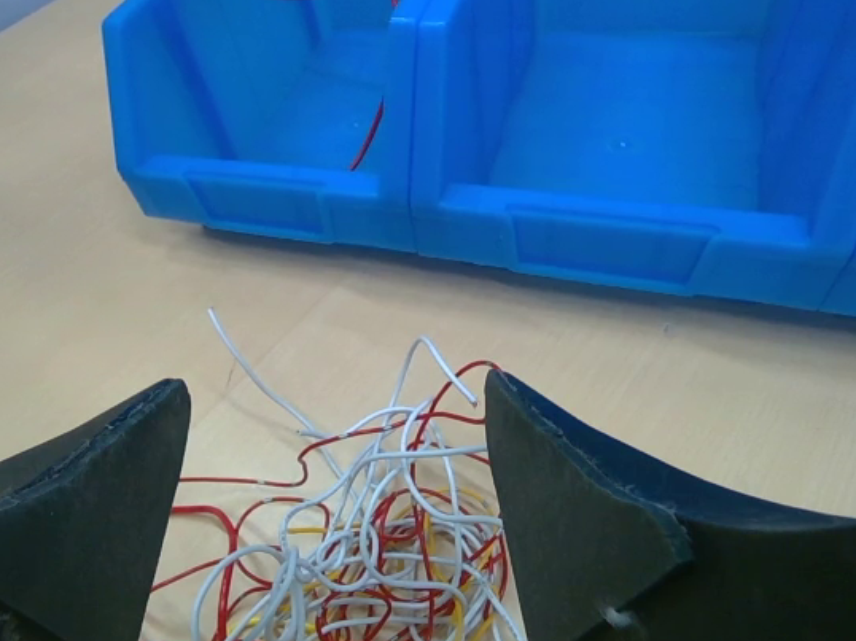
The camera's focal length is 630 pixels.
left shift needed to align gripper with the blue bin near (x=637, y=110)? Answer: No.
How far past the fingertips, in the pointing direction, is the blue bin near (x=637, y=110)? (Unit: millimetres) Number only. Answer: 223
